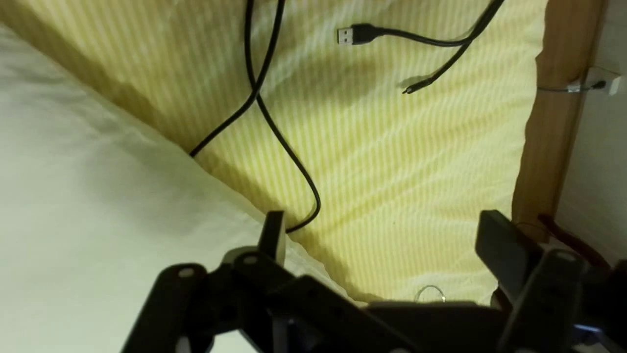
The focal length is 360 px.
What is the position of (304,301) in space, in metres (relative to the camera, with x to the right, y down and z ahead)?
(-0.003, 0.030, 0.088)

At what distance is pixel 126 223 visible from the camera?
219 millimetres

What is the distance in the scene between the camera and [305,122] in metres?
0.342

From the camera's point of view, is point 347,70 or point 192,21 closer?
point 192,21

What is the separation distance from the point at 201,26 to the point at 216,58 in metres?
0.025

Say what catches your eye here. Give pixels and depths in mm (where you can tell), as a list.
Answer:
- plug (362, 34): 310 mm
- cable (255, 91)

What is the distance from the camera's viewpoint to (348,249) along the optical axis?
447mm

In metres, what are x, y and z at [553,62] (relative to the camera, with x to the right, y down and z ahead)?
(1.044, -0.509, 1.577)

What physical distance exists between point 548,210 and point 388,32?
2407 mm

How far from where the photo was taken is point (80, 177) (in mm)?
202

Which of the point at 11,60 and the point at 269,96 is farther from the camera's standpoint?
the point at 269,96

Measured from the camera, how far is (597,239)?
2070 millimetres

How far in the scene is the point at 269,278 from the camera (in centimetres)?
10.5

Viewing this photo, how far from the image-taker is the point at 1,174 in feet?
0.601

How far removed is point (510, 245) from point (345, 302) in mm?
79

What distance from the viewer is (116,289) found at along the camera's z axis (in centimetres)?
22.4

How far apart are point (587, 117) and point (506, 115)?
1848 mm

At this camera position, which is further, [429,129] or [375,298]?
[375,298]
